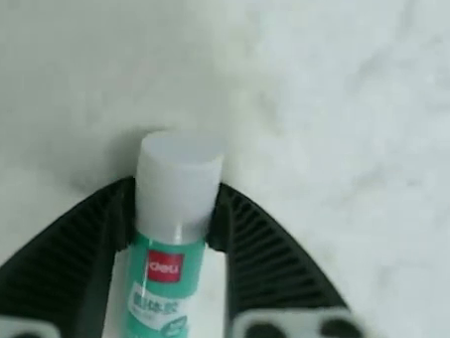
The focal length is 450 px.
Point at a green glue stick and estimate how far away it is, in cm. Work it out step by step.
Pixel: (170, 183)
Edge pixels: (132, 243), (202, 254)
Apparent size = √((202 − 132)² + (254 − 243)²) = 71 px
True size ≈ 1.9 cm
Depth = focal length × true size ÷ apparent size = 450 × 1.9 ÷ 71 = 12.0 cm
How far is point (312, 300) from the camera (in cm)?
8.7
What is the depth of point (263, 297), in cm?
8.7
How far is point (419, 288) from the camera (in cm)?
15.7
